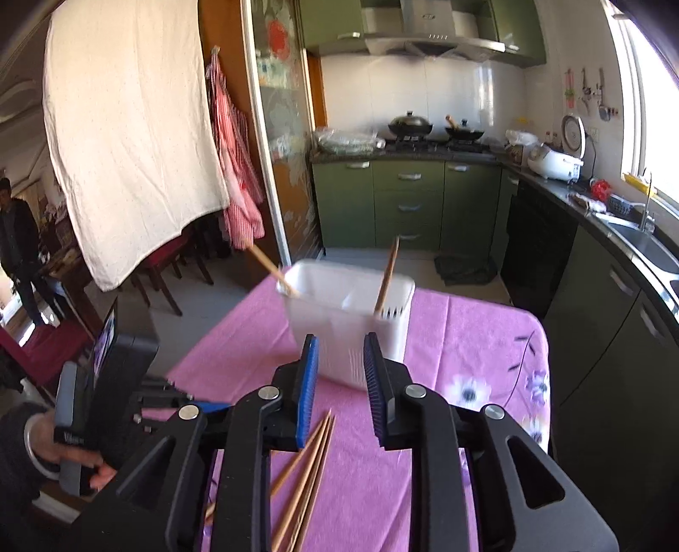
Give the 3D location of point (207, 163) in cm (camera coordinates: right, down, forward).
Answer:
(-61.8, -55.9, 105.0)

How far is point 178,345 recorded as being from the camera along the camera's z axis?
1397mm

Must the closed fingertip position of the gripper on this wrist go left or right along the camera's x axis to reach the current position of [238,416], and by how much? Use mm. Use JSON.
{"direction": "left", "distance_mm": 29}

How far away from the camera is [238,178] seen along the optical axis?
3.649 ft

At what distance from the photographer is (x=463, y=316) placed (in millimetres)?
425

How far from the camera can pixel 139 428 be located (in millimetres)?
128

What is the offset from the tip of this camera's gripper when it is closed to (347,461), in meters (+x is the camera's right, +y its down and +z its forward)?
(0.011, 0.177, 0.125)

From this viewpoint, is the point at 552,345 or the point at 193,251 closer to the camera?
the point at 552,345

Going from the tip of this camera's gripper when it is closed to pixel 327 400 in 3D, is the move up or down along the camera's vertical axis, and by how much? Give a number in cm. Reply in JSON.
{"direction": "down", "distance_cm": 12.7}

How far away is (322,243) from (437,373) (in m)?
1.800

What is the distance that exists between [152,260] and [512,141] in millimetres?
2396

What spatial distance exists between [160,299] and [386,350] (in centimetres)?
218.5

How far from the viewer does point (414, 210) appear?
5.501 ft

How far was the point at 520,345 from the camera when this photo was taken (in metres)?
0.347

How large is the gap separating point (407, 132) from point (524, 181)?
34.10 inches

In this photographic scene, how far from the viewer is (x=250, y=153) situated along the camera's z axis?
1130mm

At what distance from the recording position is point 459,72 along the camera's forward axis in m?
1.410

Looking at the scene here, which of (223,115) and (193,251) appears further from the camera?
(193,251)

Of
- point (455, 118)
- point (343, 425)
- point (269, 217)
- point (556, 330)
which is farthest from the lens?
point (455, 118)

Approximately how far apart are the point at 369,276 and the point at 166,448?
0.839 ft

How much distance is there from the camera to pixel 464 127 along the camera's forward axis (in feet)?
4.644

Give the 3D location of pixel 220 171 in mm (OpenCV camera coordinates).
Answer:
(-546, -512, 1067)

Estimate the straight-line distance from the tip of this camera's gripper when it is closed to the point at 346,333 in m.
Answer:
0.138

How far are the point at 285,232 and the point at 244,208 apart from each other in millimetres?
283

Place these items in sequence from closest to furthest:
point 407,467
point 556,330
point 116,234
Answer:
point 407,467, point 116,234, point 556,330

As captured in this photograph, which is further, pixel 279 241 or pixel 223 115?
pixel 279 241

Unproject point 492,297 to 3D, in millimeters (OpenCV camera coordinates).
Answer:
(996, 107, 1465)
